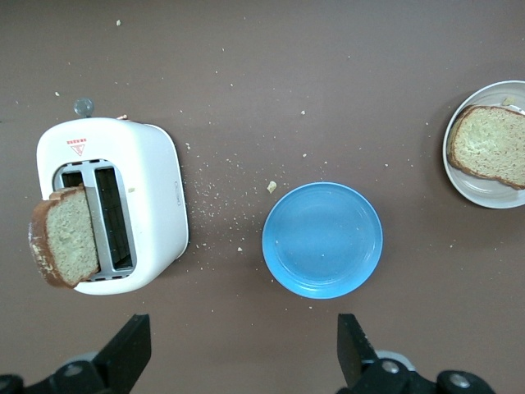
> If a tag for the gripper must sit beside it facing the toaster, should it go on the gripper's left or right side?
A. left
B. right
A
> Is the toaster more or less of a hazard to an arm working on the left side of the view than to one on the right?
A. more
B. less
A
